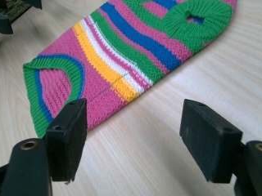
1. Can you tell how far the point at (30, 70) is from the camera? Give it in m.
Depth: 0.248 m.
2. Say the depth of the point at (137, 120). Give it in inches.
Approximately 6.6 in.
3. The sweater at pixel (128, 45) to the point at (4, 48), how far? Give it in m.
Roughly 0.264 m in a straight line.
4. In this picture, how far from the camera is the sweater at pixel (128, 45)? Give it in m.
It's 0.204 m away.
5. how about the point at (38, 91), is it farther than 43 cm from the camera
no
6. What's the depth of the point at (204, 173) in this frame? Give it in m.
0.082 m, roughly.
